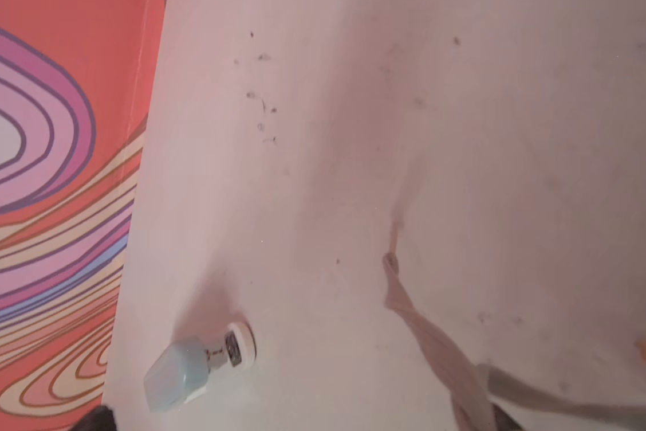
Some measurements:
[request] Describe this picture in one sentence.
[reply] A small pale blue and white object lies on a marked whitish surface near a twisted strip of pinkish material, with a colourful swirly pattern along the left side.
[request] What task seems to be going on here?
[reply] Possibly handling a twisted, cloth-like strip
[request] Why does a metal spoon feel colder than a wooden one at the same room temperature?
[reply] Metal conducts heat away from your hand faster than wood does.
[request] For alignment with the point near x=193, y=369, is a rightward move of the end effector required? Reply YES or NO.
[reply] NO
[request] By how much should the gripper move forward to bring its tips level with the point near x=193, y=369?
[reply] 10.3 cm in the pointing direction.
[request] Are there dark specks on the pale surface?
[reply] Yes, several small ones.
